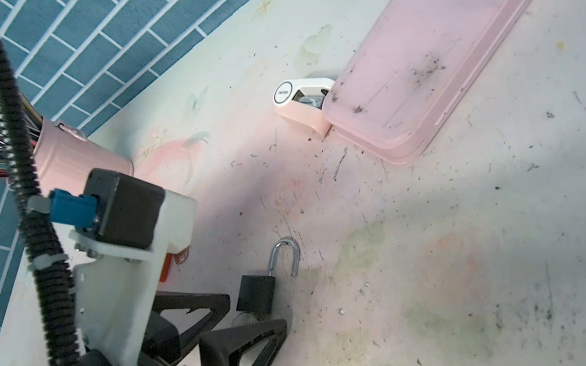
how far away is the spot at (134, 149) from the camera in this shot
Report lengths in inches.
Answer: 20.8 inches
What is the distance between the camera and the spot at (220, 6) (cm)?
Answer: 52.2 centimetres
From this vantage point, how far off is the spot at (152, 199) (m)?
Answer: 0.157 metres
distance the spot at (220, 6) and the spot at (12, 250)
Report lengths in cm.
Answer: 66.4 centimetres
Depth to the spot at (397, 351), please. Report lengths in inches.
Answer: 7.3 inches
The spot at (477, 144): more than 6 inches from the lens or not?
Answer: yes
